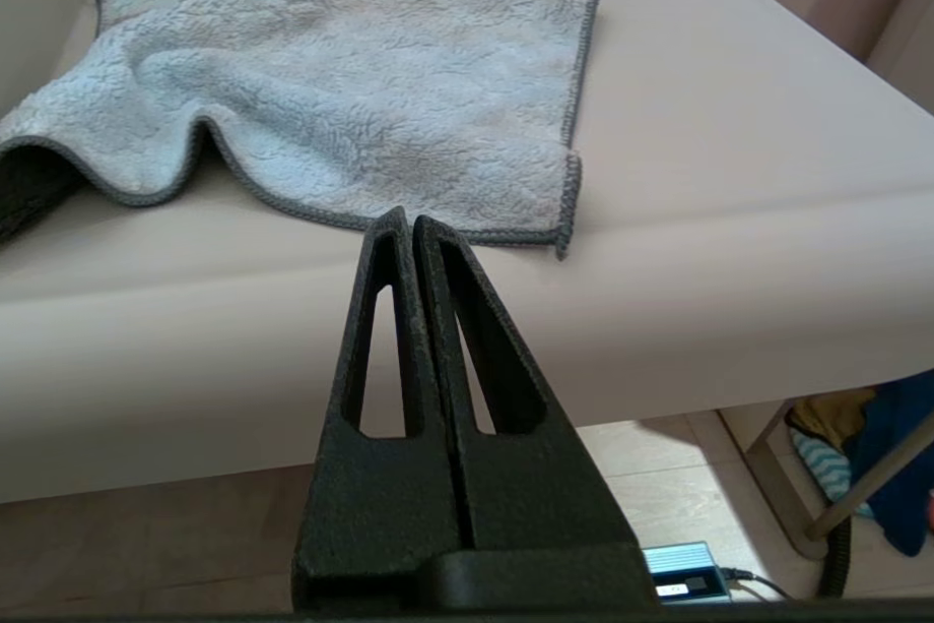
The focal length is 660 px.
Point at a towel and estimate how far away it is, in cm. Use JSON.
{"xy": [354, 126], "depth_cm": 24.3}
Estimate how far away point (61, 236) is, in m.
0.237
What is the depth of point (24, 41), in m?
0.299
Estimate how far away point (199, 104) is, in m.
0.269
